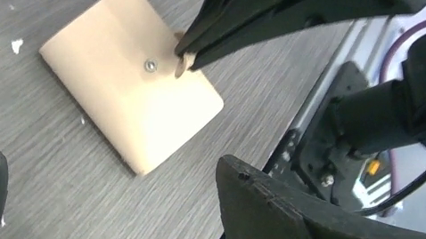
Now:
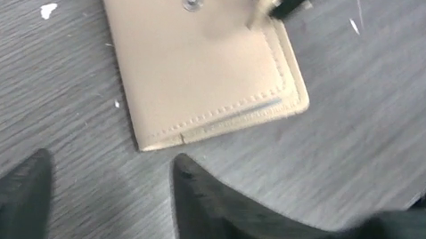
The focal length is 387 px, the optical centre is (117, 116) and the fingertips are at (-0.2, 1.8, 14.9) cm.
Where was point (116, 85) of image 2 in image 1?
[77, 108]
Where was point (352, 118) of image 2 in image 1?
[226, 117]
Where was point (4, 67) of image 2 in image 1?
out of view
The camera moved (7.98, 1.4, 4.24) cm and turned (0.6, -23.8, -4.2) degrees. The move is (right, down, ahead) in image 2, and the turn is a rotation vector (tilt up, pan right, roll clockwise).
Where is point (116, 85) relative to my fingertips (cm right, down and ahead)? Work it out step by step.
In image 1: (77, 108)
Lens distortion: small
Corrected for the turn = (77, 108) rotated by (-0.6, 23.8, 4.2) degrees = (242, 115)
Parallax in x = 242 − 116 = 126 px
Pixels from centre = 242 − 117 = 125 px
Depth = (focal length × move right − pixels from centre × move ahead) / parallax = (387 × 7.98 − 125 × 4.24) / 126 = (3088.26 − 530) / 126 = 2558.26 / 126 = 20.3 cm
Right of the camera = (x − centre x) × depth / focal length = (116 − 117) × 20.3 / 387 = -0.1 cm
Down from the camera = (y − centre y) × depth / focal length = (85 − 116) × 20.3 / 387 = -1.6 cm
Offset = (right, down, depth) − fingertips = (-0.1, -1.6, 20.3) − (-0.2, 1.8, 14.9) = (0.1, -3.4, 5.4) cm
Would the fingertips close on that exact spot? no
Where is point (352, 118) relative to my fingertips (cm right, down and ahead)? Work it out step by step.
In image 1: (226, 117)
Lens distortion: small
Corrected for the turn = (226, 117) rotated by (-0.6, 23.8, 4.2) degrees = (436, 139)
Parallax in x = 436 − 352 = 84 px
Pixels from centre = 436 − 117 = 319 px
Depth = (focal length × move right − pixels from centre × move ahead) / parallax = (387 × 7.98 − 319 × 4.24) / 84 = (3088.26 − 1352.56) / 84 = 1735.7 / 84 = 20.7 cm
Right of the camera = (x − centre x) × depth / focal length = (352 − 117) × 20.7 / 387 = 12.6 cm
Down from the camera = (y − centre y) × depth / focal length = (118 − 116) × 20.7 / 387 = 0.1 cm
Offset = (right, down, depth) − fingertips = (12.6, 0.1, 20.7) − (-0.2, 1.8, 14.9) = (12.8, -1.7, 5.8) cm
Would the fingertips close on that exact spot? no
